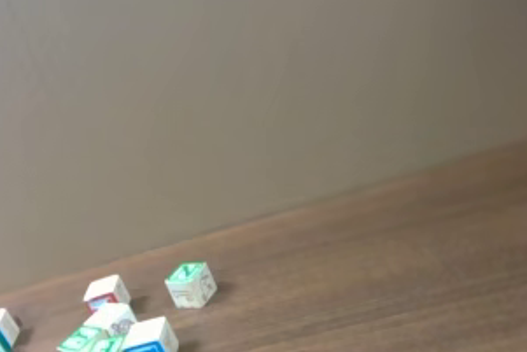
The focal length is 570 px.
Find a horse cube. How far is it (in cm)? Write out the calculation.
Pixel: (189, 282)
Edge pixels: (167, 285), (216, 285)
Apparent size = 216 - 167 = 49 px
Real size ≈ 4.3 cm
Distance = focal length * real size / apparent size = 570 * 4.3 / 49 = 50.0 cm
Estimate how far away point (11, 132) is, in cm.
58.9
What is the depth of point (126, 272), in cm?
62.1
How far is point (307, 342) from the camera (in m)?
0.418
